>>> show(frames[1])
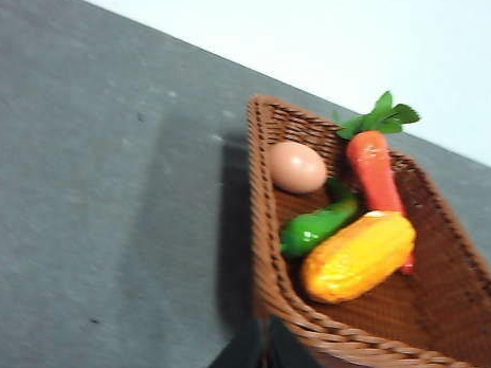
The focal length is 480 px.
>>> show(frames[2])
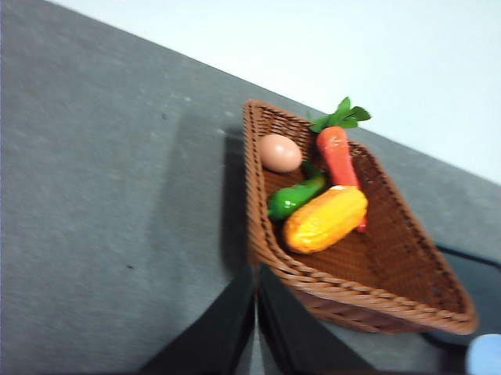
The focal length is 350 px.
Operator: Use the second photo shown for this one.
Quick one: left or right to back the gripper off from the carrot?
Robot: left
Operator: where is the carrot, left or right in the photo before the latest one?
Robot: right
